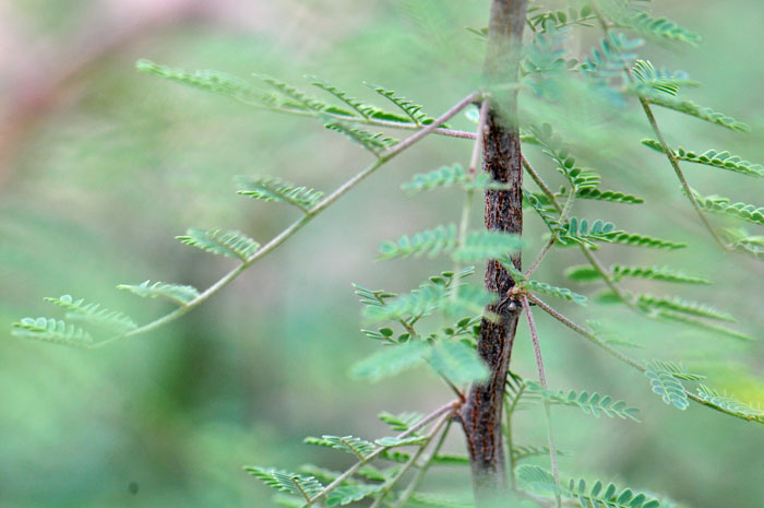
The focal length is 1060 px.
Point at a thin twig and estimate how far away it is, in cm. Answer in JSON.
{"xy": [297, 223], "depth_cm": 21.7}
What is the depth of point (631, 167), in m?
0.20
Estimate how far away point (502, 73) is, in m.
0.22
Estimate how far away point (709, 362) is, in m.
0.28
